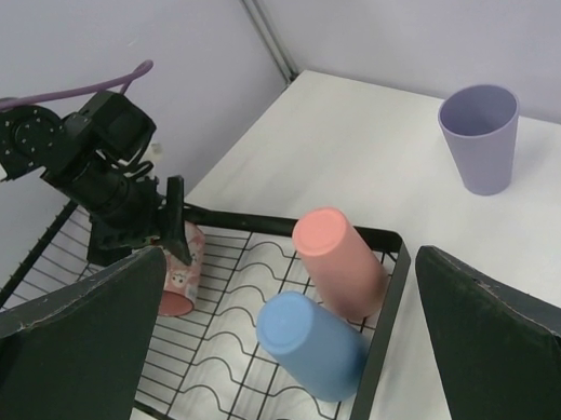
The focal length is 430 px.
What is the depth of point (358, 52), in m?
0.75
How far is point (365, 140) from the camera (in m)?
0.70
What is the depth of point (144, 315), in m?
0.13
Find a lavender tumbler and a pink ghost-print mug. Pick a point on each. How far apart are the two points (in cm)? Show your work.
Lavender tumbler: at (479, 118), depth ≈ 52.9 cm
Pink ghost-print mug: at (178, 297), depth ≈ 56.6 cm
Gap across the image ≈ 45.2 cm
Depth gap = 56.6 - 52.9 = 3.7 cm
Distance = √(gap across the image² + depth gap²) = √(45.2² + 3.7²) = 45.4 cm
